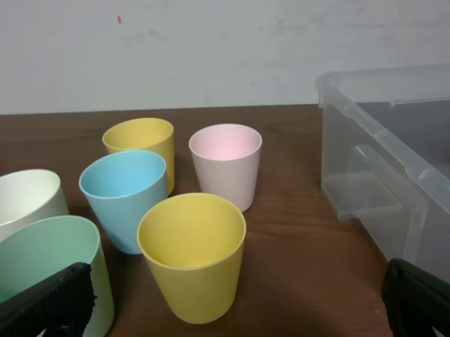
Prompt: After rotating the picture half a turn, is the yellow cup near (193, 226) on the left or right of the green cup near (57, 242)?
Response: left

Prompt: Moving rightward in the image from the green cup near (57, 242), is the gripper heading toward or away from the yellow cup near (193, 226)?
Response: toward

